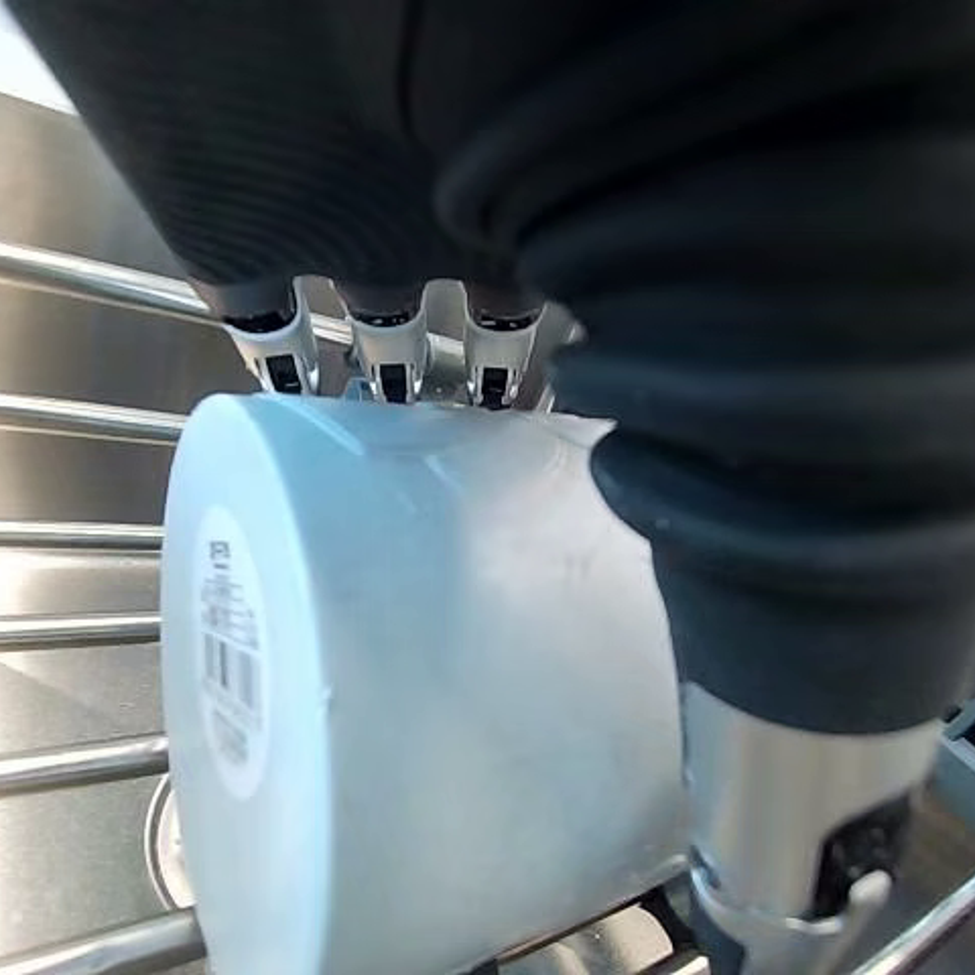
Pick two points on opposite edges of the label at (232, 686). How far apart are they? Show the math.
Actual size ~ 4.4 cm
Edge pixels: (225, 510), (237, 796)
Apparent size = sqrt((237 - 225)**2 + (796 - 510)**2) = 286 px
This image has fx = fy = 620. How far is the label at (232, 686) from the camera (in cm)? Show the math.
Distance = focal length * actual size / apparent size = 620 * 4.4 / 286 = 9.5 cm
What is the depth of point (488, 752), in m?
0.075
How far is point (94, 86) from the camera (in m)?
0.066
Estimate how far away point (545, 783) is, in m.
0.081
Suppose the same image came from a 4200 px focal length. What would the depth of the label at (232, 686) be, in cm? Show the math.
Distance = focal length * actual size / apparent size = 4200 * 4.4 / 286 = 64.6 cm
